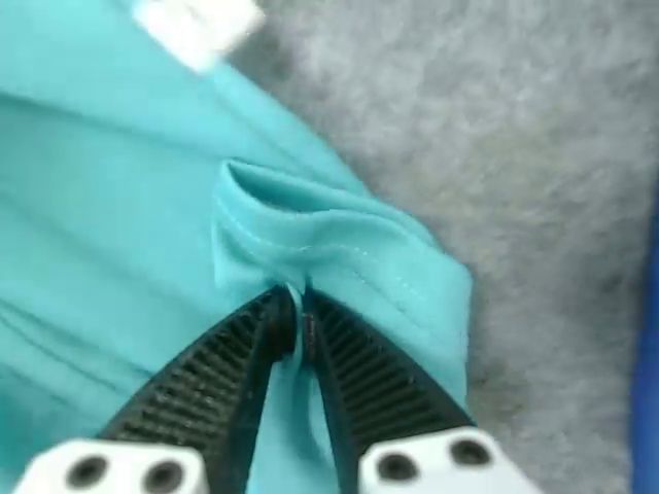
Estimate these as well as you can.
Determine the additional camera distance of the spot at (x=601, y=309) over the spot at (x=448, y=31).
0.021m
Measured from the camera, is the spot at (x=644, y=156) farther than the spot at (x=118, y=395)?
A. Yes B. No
B
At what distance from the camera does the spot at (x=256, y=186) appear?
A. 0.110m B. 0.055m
A
